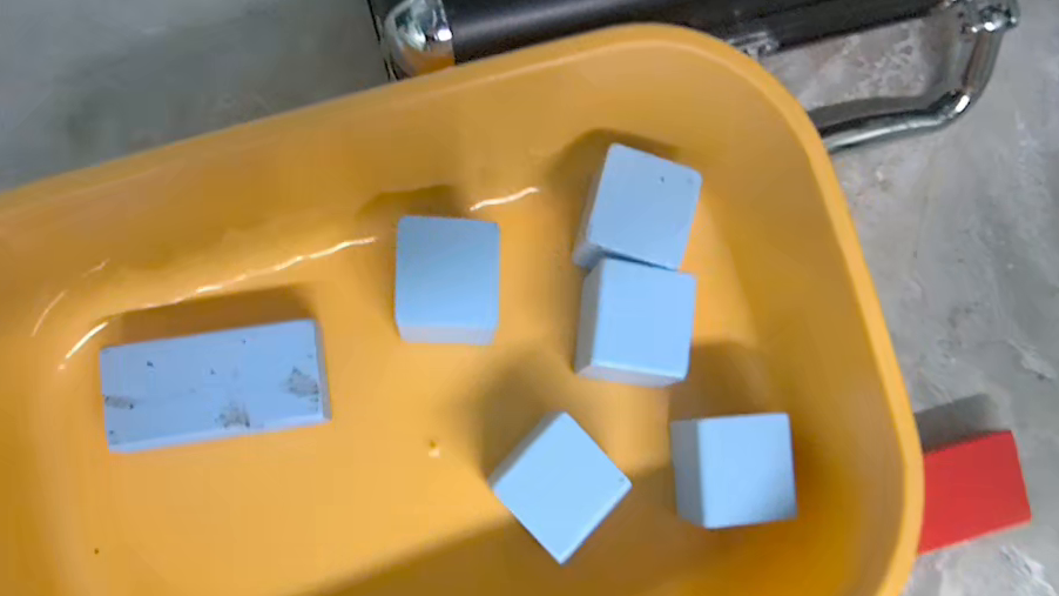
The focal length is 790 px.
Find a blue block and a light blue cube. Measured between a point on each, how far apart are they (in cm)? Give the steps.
Blue block: at (230, 382), depth ≈ 23.0 cm
Light blue cube: at (732, 455), depth ≈ 23.7 cm
Difference across the image ≈ 14.9 cm
Depth difference = 23.7 − 23.0 = 0.7 cm
Straight-line distance = √(difference across the image² + depth difference²) = √(14.9² + 0.7²) = 14.9 cm
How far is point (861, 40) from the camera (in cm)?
29.1
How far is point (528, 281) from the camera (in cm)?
26.1
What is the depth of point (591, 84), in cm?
21.7
